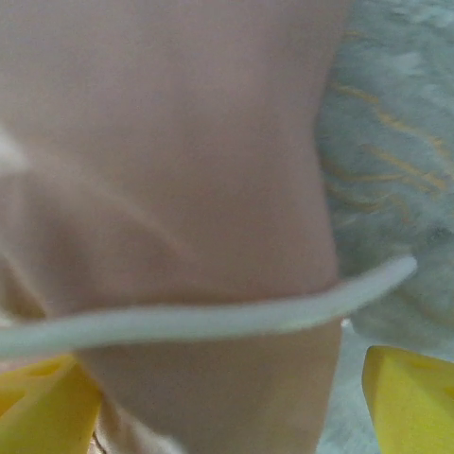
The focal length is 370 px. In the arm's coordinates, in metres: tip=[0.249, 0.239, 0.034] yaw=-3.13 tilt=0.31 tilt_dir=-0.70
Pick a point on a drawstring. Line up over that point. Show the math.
Drawstring: pixel (208, 321)
Spot straight below the gripper: (232, 367)
Gap right in the picture ≈ -0.005 m
Gap up in the picture ≈ 0.014 m
Picture right, in the arm's axes = (cos(yaw), sin(yaw)) = (cos(-3.13), sin(-3.13)) = (-1.000, -0.012)
Picture up, in the arm's axes = (-sin(yaw), cos(yaw)) = (0.012, -1.000)
Move = gap right · picture right + gap up · picture up = -0.005 · (-1.000, -0.012) + 0.014 · (0.012, -1.000) = (0.005, -0.014) m
New position = tip + move = (0.249, 0.239) + (0.005, -0.014) = (0.254, 0.225) m
Distance to move = √(0.005² + (-0.014)²) = 0.015 m
Lined up before the move (within 0.02 m)? 0.015 < 0.02, so yes
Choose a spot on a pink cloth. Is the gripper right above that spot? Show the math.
Pink cloth: pixel (162, 171)
Spot straight below the gripper: (232, 367)
Gap right in the picture ≈ -0.018 m
Gap up in the picture ≈ 0.048 m
Picture right, in the arm's axes = (cos(yaw), sin(yaw)) = (cos(-3.13), sin(-3.13)) = (-1.000, -0.012)
Picture up, in the arm's axes = (-sin(yaw), cos(yaw)) = (0.012, -1.000)
Move = gap right · picture right + gap up · picture up = -0.018 · (-1.000, -0.012) + 0.048 · (0.012, -1.000) = (0.019, -0.048) m
New position = tip + move = (0.249, 0.239) + (0.019, -0.048) = (0.268, 0.191) m
Distance to move = √(0.019² + (-0.048)²) = 0.052 m
Lined up (within 0.02 m)? 0.052 ≥ 0.02, so no
